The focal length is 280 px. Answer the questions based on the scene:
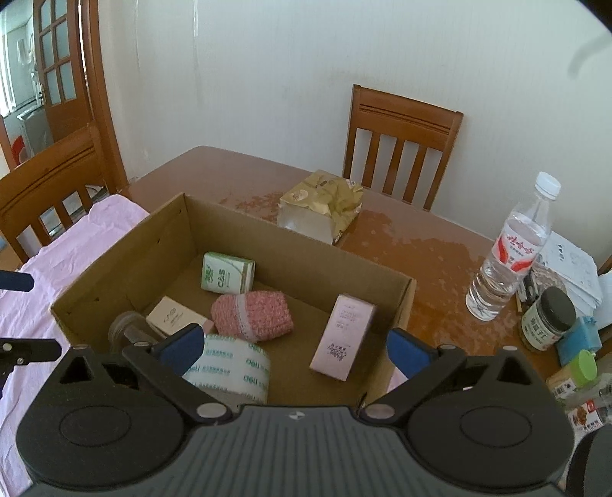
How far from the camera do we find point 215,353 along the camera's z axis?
8.38 inches

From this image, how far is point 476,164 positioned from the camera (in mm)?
808

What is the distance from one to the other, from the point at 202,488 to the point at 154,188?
1.997 feet

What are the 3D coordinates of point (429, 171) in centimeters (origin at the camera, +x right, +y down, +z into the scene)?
(45.8, -32.0, 88.8)

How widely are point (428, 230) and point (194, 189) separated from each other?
457 mm

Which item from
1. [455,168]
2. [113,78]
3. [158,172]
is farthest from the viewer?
[113,78]

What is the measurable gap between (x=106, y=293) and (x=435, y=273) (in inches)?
17.45

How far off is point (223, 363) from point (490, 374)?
18.9cm

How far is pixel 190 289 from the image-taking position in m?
0.35

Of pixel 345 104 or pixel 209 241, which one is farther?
pixel 345 104

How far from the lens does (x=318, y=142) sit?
105.3 cm

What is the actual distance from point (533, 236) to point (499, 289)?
8.9cm

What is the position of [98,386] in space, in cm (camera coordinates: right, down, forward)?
(-5.1, 3.2, 5.5)

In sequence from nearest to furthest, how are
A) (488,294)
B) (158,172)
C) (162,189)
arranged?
(488,294), (162,189), (158,172)

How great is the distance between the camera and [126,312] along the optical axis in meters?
0.27

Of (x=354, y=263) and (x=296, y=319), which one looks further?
(x=296, y=319)

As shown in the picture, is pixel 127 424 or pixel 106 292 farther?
pixel 106 292

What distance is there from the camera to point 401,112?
80.3 cm

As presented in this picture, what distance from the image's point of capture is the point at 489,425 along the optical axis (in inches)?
1.69

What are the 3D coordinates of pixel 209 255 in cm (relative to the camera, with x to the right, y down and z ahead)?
(-10.8, -0.9, 33.4)

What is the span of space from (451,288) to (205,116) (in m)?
1.30

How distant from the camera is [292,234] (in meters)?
0.28

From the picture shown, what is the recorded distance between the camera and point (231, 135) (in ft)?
3.99
